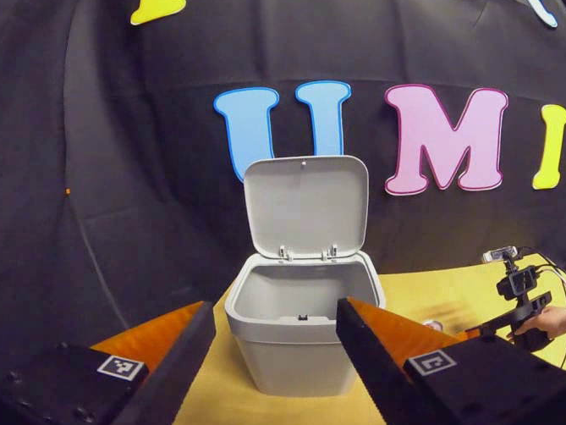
narrower than 100 millimetres, the bin lid? Yes or no?
No.
